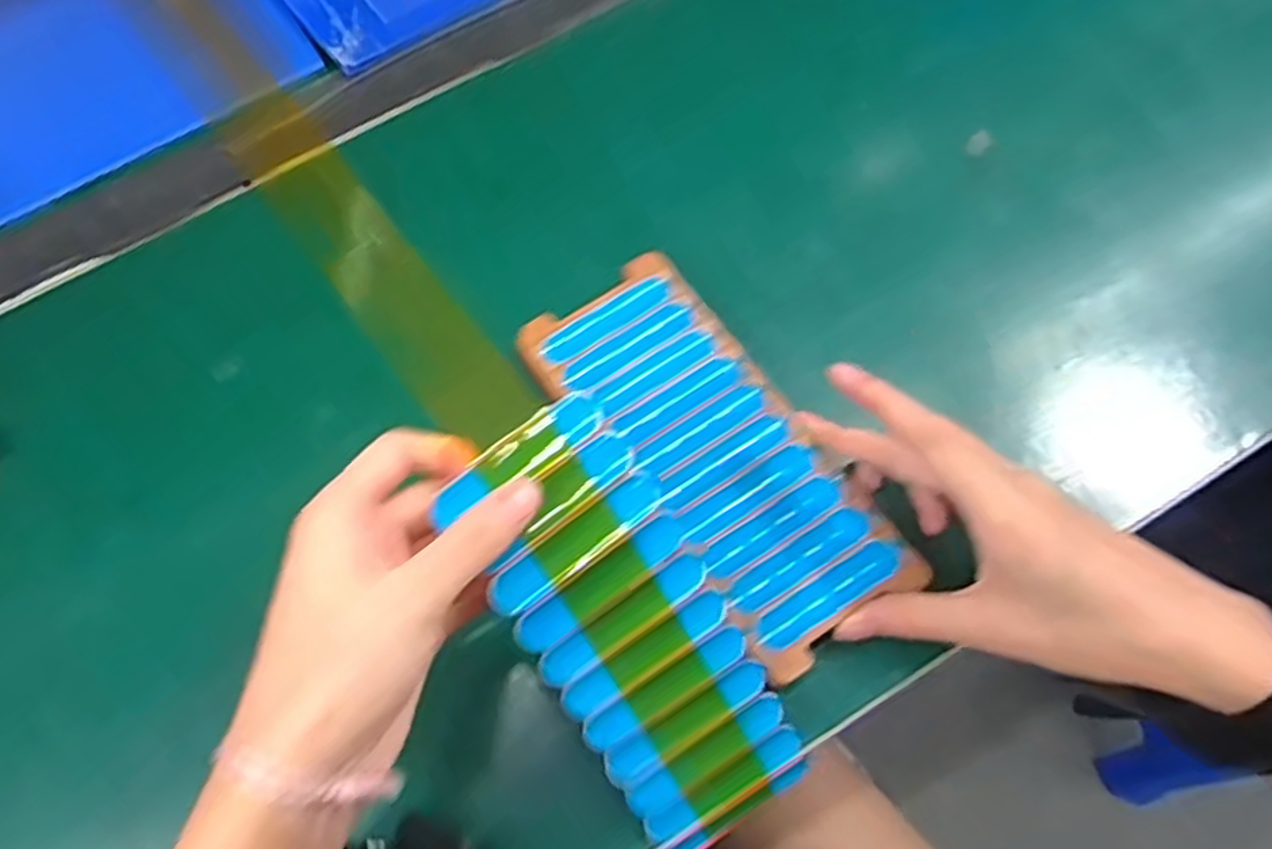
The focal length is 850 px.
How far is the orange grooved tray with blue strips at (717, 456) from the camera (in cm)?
34.3
